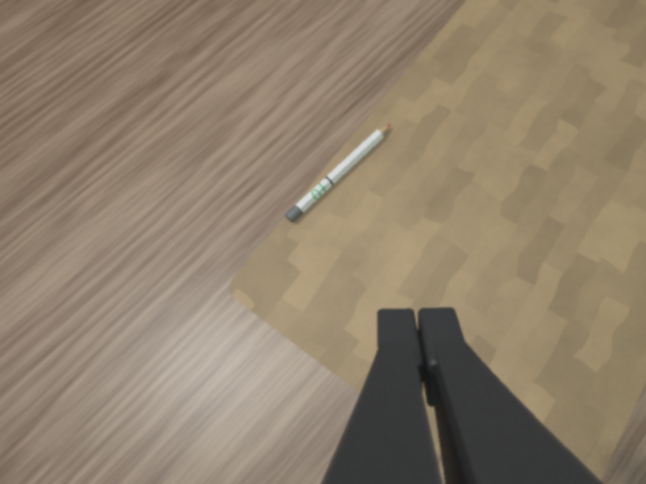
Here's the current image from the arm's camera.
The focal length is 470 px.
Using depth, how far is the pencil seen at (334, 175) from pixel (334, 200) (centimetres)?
1.8

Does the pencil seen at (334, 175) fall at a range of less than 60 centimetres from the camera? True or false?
true

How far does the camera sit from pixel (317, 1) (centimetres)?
42.6

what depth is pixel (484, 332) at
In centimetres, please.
29.3

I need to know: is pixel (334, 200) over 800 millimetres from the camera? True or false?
false

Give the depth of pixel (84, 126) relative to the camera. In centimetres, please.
41.0

